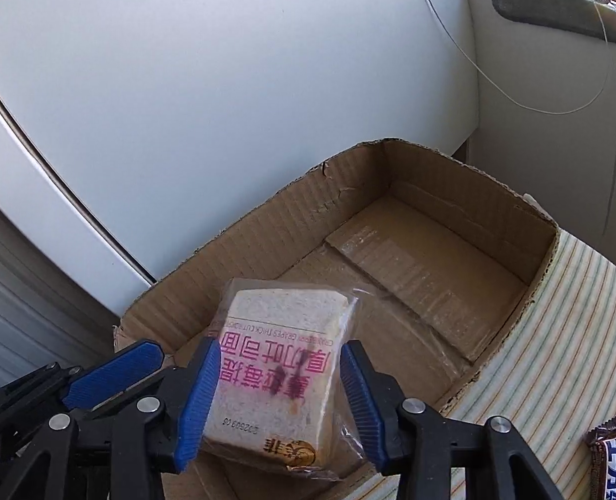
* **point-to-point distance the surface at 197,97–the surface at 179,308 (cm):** 16
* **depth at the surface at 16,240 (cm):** 22
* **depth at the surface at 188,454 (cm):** 6
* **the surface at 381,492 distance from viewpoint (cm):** 13
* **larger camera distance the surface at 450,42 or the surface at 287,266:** surface at 450,42
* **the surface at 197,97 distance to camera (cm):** 19
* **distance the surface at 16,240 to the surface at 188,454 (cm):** 33
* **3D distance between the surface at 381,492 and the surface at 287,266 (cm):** 18
